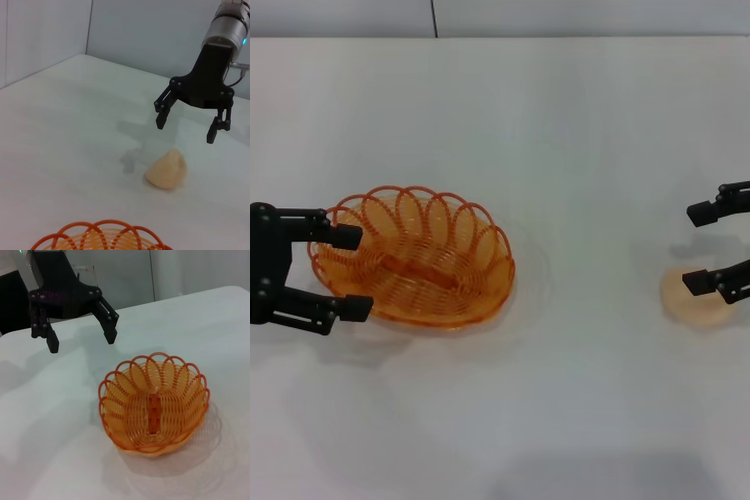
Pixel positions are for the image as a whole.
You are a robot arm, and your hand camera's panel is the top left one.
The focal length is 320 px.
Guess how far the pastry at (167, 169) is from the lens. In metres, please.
0.464 m

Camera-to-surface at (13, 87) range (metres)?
0.654 m

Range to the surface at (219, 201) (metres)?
0.463 m

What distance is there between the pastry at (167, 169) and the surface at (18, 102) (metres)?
0.317 m

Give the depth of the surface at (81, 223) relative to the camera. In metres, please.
0.377 m

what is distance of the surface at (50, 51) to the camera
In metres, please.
0.762 m

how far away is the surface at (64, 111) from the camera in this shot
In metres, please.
0.608 m

